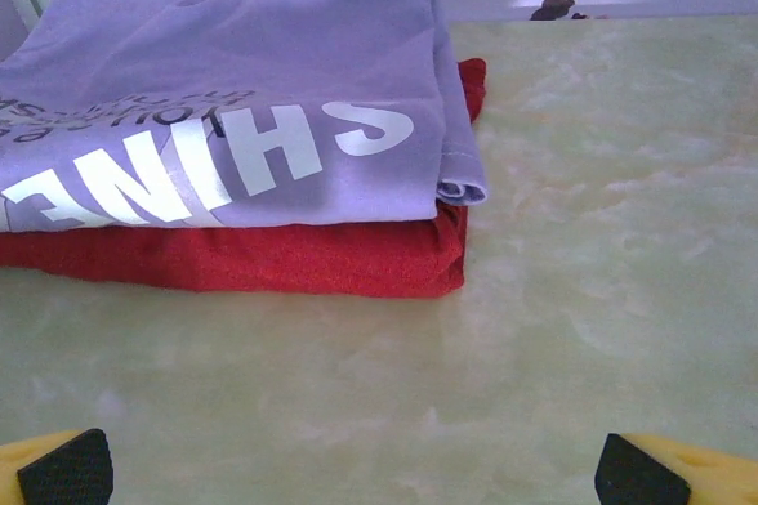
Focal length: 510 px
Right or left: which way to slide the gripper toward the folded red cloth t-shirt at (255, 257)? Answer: left
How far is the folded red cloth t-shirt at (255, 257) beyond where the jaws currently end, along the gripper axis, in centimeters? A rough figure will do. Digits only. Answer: 10
